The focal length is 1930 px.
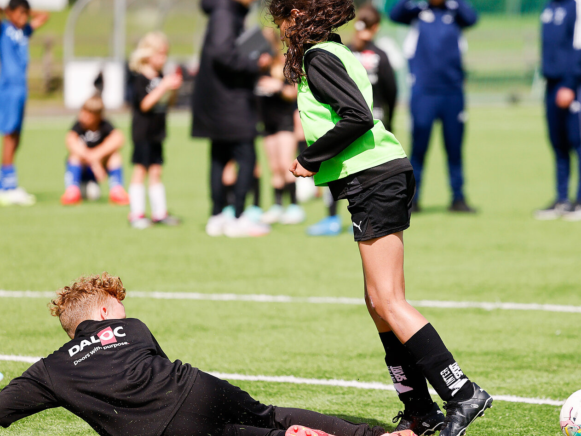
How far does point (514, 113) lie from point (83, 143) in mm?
29527

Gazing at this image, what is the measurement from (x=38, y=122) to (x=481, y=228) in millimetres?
29122

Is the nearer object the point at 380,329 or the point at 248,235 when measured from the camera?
the point at 380,329

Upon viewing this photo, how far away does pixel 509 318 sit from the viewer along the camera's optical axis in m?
12.6

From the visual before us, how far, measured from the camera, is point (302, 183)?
24862mm

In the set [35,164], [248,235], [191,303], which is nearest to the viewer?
[191,303]

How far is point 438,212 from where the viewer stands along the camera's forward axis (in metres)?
22.7

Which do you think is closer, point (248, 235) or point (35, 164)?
point (248, 235)

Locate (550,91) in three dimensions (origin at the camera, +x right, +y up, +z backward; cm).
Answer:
(282, 137, -2082)

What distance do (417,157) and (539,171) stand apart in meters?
8.73

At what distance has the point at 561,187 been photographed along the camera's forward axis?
2124 centimetres

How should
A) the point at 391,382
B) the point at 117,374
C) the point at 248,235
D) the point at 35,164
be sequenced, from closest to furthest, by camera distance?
the point at 117,374 → the point at 391,382 → the point at 248,235 → the point at 35,164

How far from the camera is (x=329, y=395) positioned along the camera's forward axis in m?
9.32

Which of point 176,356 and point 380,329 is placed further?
point 176,356

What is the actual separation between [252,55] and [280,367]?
8.65 m

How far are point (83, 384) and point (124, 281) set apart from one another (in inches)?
311

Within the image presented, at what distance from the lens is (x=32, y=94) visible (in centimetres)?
6150

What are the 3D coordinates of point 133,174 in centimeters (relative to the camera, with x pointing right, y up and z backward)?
(-163, 45, -2010)

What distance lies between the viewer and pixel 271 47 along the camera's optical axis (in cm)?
2064

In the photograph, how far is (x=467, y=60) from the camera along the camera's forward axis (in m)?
61.0

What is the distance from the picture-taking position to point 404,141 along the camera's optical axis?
125 ft

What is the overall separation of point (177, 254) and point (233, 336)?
5.72m

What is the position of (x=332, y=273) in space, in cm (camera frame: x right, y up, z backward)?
(34, -45, -1568)
